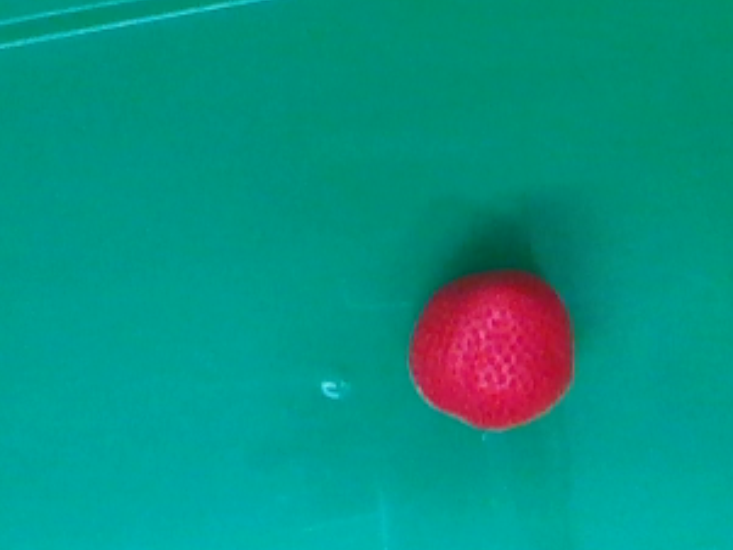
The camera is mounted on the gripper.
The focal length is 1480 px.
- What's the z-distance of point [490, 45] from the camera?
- 479 millimetres
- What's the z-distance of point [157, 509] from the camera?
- 506 millimetres
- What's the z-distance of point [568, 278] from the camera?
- 491 millimetres
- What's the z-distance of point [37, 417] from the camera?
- 501 millimetres
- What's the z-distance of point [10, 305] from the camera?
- 495 millimetres
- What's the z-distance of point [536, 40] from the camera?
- 478 millimetres
